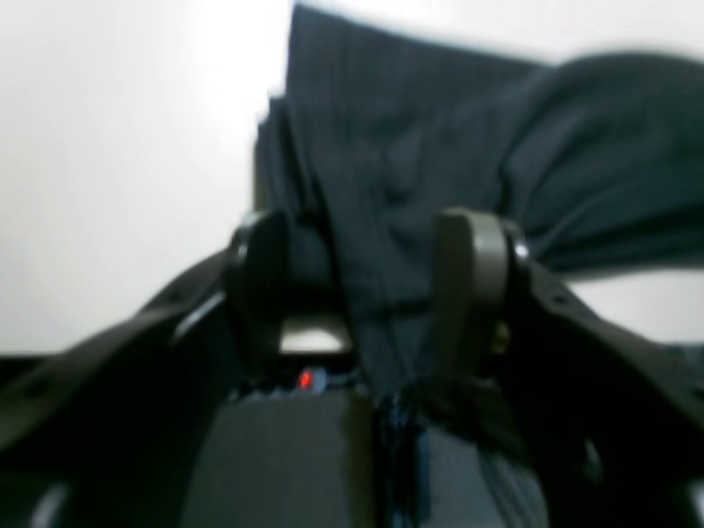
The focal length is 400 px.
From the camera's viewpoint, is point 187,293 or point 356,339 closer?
point 187,293

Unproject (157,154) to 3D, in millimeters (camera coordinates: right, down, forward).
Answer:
(-77, -44, 162)

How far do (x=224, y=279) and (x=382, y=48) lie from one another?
0.145m

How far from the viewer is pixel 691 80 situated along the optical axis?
226 mm

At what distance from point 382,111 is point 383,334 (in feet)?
0.318

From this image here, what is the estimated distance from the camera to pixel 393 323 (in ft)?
0.524

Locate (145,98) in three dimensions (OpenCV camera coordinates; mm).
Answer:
(-82, -66, 162)

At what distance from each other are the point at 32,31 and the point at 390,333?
18.0 cm

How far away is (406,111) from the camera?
180mm

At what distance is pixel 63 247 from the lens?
15.2cm

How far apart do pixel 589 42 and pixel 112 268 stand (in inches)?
10.62

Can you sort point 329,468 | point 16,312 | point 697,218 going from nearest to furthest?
point 16,312 → point 697,218 → point 329,468

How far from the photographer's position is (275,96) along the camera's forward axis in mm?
167

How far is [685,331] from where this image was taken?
0.228m

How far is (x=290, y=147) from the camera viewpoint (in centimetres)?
15.6

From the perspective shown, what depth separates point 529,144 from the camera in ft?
0.606

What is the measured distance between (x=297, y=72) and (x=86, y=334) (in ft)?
0.434

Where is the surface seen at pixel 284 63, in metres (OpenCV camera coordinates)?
(-0.029, -0.088, 0.176)

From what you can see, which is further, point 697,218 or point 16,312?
point 697,218

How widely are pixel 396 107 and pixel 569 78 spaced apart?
3.89 inches

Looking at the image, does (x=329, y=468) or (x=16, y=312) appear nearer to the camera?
(x=16, y=312)

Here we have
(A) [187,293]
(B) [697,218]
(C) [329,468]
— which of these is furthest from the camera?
(C) [329,468]

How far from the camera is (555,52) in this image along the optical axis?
8.51 inches
